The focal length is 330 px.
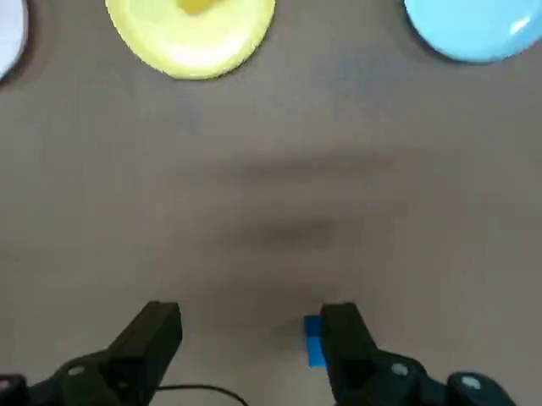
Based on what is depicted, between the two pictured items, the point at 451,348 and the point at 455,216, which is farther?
the point at 451,348

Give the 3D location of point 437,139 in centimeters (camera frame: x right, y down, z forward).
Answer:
(20.1, -8.3, 39.9)

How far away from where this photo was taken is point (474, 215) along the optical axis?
0.426 metres

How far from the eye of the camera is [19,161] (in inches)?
16.26

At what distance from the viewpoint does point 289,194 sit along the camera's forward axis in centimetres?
42.1

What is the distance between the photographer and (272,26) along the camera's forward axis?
1.200ft

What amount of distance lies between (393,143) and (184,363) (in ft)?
1.436

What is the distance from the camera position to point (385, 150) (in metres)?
0.404

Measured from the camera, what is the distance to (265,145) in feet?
1.325

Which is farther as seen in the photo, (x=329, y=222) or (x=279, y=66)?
(x=329, y=222)

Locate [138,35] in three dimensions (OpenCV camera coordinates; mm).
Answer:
(-149, -190, 359)

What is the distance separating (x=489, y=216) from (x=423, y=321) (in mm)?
174

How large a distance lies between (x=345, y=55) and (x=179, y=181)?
0.250m

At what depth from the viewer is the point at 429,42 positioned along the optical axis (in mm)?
358

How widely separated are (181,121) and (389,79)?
25.1 centimetres

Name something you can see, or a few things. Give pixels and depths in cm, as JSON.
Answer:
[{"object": "blue cube", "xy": [312, 341], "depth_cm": 42.9}]

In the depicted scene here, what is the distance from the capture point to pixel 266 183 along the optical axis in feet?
1.369
